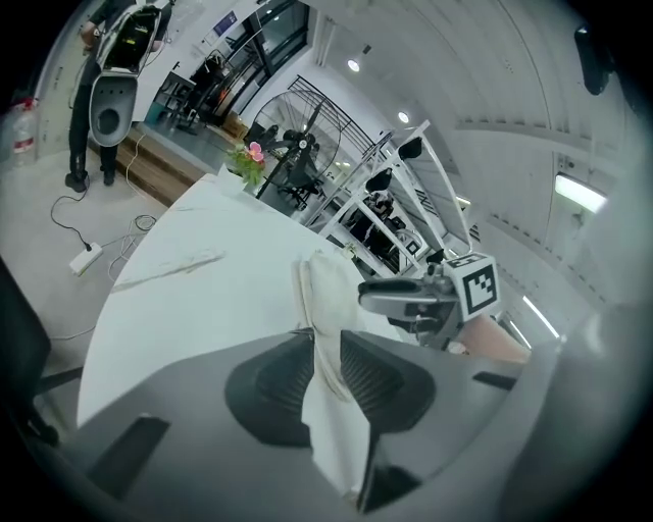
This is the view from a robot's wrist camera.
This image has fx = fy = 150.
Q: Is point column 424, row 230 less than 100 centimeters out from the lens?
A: no
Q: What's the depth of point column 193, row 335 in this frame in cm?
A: 12.3 centimeters
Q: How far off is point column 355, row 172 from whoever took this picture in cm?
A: 167.7 centimeters
